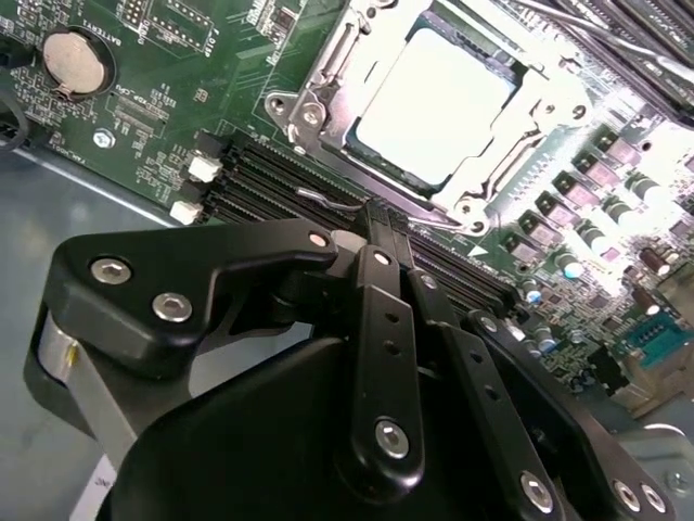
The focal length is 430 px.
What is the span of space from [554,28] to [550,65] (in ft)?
0.04

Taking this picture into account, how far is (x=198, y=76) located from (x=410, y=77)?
75 millimetres

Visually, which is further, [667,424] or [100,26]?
[667,424]

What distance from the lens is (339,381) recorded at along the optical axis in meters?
0.08

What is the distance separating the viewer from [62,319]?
7.0 centimetres

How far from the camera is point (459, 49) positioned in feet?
0.45

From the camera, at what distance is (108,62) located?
0.15 m

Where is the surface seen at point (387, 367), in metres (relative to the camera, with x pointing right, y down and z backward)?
(0.008, 0.019, -0.076)

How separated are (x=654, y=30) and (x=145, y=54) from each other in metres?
0.17

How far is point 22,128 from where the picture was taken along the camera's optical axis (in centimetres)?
14.8

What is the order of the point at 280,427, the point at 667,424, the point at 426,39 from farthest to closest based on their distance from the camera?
the point at 667,424 → the point at 426,39 → the point at 280,427

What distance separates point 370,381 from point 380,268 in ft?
0.15

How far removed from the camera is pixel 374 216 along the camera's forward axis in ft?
0.49

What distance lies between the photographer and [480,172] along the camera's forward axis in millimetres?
162

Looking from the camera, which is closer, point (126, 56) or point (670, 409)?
point (126, 56)

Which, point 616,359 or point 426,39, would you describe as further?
point 616,359

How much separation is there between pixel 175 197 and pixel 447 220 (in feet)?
0.37

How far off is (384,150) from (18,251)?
16.4 cm

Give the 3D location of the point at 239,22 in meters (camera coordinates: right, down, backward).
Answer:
(-0.035, -0.079, -0.143)

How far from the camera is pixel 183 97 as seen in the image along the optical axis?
0.16 meters

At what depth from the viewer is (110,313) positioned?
6.6 centimetres

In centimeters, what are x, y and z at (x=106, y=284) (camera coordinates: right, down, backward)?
(-3.9, 0.4, -6.9)

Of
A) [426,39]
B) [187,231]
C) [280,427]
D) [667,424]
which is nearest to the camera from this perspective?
[280,427]
